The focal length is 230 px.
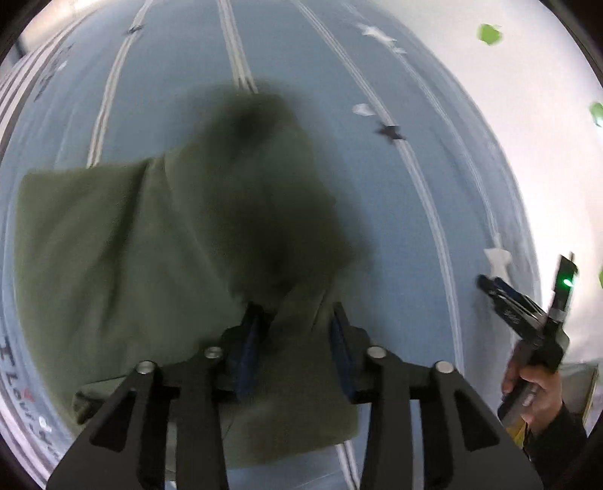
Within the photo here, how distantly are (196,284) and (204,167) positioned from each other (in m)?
0.068

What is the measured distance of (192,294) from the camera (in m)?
0.122

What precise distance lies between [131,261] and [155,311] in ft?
0.122

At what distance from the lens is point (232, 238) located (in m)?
0.120

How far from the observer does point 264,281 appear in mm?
118

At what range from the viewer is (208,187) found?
0.398ft

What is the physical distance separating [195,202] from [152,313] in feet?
0.239

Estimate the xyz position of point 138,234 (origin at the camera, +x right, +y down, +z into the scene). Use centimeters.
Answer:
(-10.5, -0.9, 12.6)

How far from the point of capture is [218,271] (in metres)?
0.121

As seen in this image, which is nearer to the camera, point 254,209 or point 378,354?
point 378,354

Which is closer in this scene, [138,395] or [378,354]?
[138,395]

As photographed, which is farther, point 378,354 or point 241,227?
point 241,227

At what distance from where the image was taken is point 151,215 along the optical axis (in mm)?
129

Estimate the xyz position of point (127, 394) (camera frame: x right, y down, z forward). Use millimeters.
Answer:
(-50, 43, 44)

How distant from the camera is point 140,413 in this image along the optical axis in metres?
0.039

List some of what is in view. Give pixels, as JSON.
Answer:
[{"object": "olive fleece garment", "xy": [112, 241]}]

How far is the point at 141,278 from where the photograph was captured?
0.397 ft

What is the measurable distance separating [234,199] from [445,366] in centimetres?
12.5
